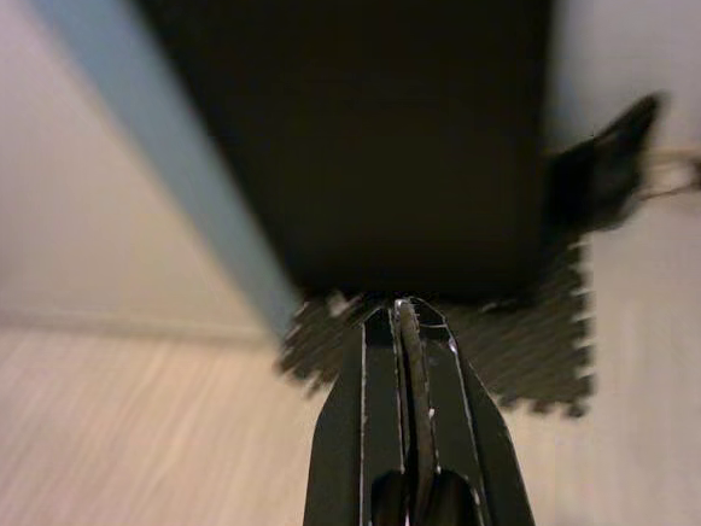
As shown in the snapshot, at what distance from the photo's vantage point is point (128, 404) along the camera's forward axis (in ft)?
3.471

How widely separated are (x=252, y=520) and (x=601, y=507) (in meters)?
0.565

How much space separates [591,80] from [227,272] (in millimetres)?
758

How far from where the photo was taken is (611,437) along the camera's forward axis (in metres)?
0.782

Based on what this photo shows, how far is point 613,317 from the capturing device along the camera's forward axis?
888mm

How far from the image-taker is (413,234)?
0.818m

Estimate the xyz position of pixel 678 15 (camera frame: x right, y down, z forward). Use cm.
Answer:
(54.9, -41.5, 81.7)

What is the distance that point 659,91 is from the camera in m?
0.907

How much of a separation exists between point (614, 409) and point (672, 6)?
26.67 inches

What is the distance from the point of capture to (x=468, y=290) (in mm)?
898

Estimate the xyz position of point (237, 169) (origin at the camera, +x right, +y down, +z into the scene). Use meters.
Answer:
(-0.184, -0.151, 0.809)

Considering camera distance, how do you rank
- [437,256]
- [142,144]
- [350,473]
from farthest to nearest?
[437,256] → [142,144] → [350,473]

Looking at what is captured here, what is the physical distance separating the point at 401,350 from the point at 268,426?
0.924 meters

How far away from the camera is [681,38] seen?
83.8 cm

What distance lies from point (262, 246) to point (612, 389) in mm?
660

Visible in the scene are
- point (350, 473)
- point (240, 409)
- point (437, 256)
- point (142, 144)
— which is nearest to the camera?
point (350, 473)

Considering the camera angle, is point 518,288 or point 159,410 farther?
point 159,410

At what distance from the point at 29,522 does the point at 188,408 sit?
345 millimetres

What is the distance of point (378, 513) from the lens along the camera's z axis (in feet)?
0.218

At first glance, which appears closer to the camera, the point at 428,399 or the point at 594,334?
the point at 428,399

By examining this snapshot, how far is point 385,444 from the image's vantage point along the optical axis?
0.071 meters

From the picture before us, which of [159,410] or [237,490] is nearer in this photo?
[237,490]

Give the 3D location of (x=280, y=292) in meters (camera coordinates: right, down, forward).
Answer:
(-0.140, 0.060, 0.991)
